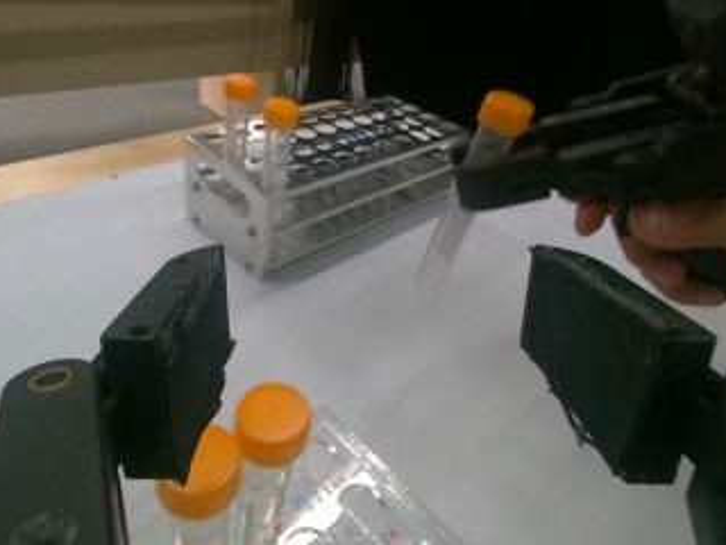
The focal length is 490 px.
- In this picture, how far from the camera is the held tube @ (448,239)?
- 0.249 m
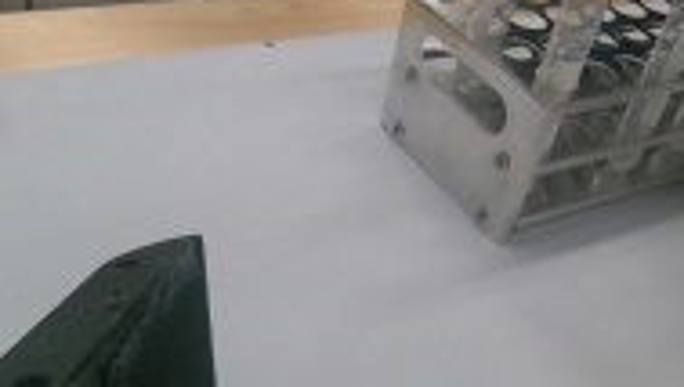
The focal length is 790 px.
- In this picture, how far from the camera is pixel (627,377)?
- 0.293 m
